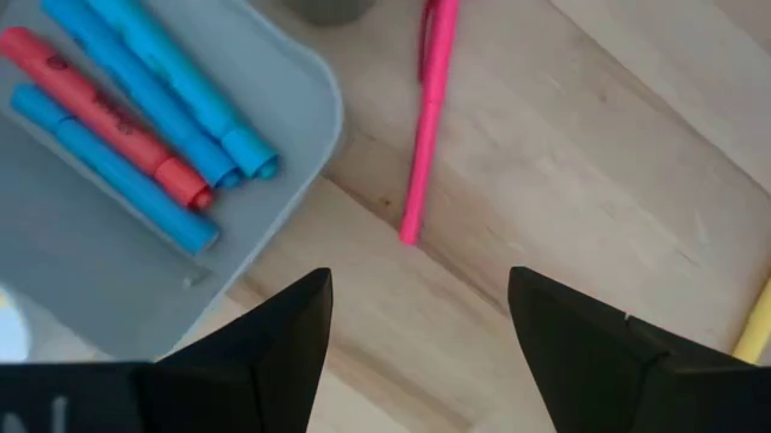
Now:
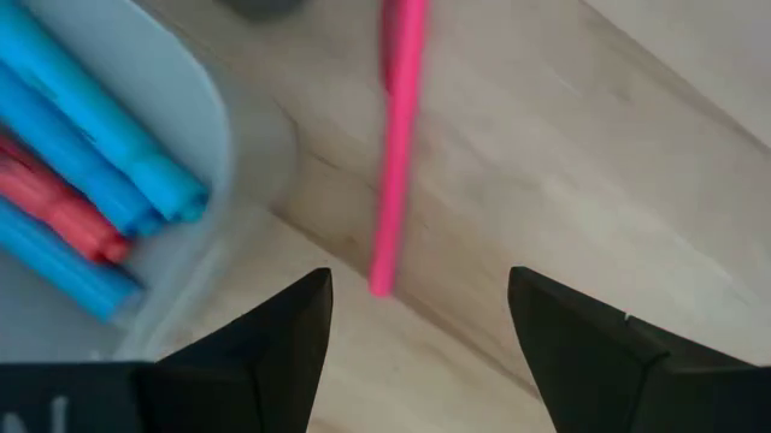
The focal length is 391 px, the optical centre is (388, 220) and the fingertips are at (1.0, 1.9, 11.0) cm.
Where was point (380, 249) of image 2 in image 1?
[409, 209]
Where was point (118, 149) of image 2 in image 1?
[217, 120]
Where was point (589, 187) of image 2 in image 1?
[573, 166]
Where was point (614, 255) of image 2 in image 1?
[590, 220]
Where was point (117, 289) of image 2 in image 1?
[204, 232]
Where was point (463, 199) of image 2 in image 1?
[475, 171]
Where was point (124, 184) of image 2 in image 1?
[215, 148]
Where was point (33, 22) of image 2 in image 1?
[154, 20]
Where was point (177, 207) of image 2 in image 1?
[259, 166]
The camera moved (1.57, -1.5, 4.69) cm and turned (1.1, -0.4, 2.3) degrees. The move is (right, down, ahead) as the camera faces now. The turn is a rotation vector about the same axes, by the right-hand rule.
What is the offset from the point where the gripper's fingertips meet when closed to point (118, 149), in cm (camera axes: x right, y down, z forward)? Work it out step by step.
Match in image 1: (217, 120)
Lens distortion: small
Without the rotation = (217, 120) rotated by (-1.1, 0.4, -2.3) degrees = (217, 135)
Shift in x = 217 - 118 = 99 px
Pixels from centre = 217 - 388 = -171 px
Depth = (focal length * move right - pixels from centre * move ahead) / shift = (391 * 1.57 - (-171) * 4.69) / 99 = (613.87 - (-801.99)) / 99 = 1415.86 / 99 = 14.3 cm
Right of the camera = (x - centre x) * depth / focal length = (118 - 388) * 14.3 / 391 = -9.9 cm
Down from the camera = (y - centre y) * depth / focal length = (149 - 220) * 14.3 / 391 = -2.6 cm
From the fingertips = (right, down, depth) - fingertips = (-9.9, -2.6, 14.3) - (1.0, 1.9, 11.0) = (-10.9, -4.5, 3.3) cm
Between the fingers? no
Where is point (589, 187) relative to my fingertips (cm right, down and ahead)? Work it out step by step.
Match in image 1: (573, 166)
Lens distortion: small
Without the rotation = (573, 166) rotated by (-1.1, 0.4, -2.3) degrees = (574, 166)
Shift in y = 166 - 187 = -21 px
Pixels from centre = 166 - 220 = -54 px
Depth = (focal length * move down - pixels from centre * move ahead) / shift = (391 * (-1.5) - (-54) * 4.69) / (-21) = (-586.5 - (-253.26)) / (-21) = -333.24 / (-21) = 15.9 cm
Right of the camera = (x - centre x) * depth / focal length = (589 - 388) * 15.9 / 391 = 8.2 cm
Down from the camera = (y - centre y) * depth / focal length = (187 - 220) * 15.9 / 391 = -1.3 cm
From the fingertips = (right, down, depth) - fingertips = (8.2, -1.3, 15.9) - (1.0, 1.9, 11.0) = (7.2, -3.2, 4.9) cm
Between the fingers? no
